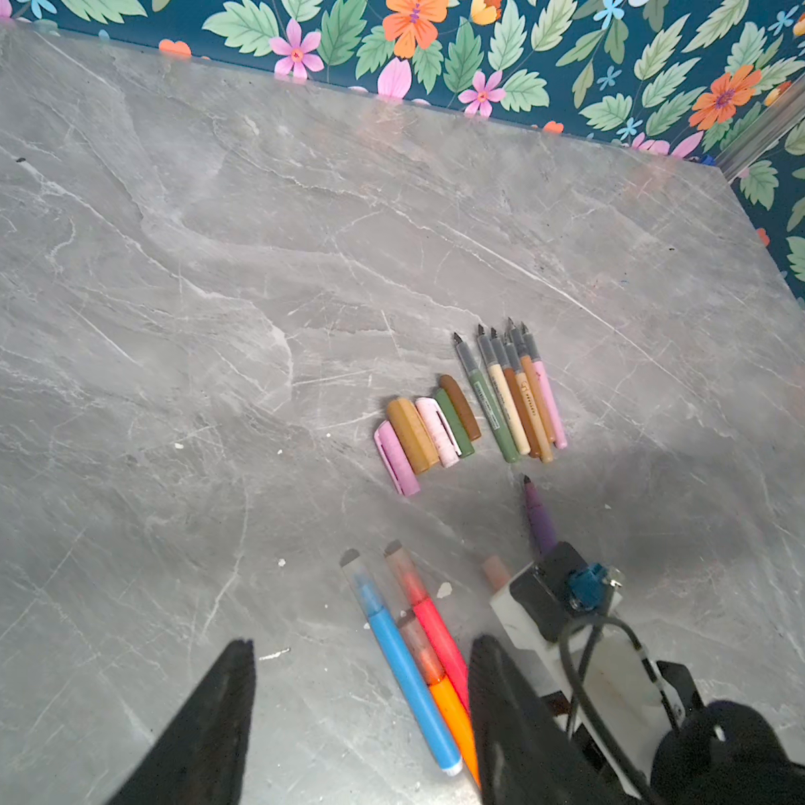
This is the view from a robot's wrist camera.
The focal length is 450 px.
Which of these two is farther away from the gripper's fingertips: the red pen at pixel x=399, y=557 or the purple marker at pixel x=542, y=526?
purple marker

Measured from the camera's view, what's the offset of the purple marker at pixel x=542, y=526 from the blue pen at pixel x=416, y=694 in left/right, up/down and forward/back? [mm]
right: 109 / up: 81 / forward: 75

